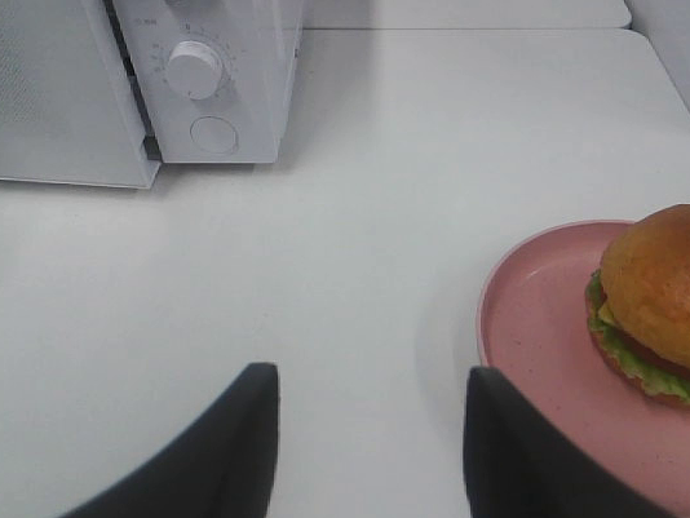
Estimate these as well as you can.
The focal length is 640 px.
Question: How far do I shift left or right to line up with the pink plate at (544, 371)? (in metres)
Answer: right: 0.108

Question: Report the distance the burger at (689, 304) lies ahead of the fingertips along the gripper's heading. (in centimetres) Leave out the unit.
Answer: 19.8

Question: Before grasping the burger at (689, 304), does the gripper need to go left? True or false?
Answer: false

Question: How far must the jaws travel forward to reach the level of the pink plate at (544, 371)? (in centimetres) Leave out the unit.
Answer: 23.9

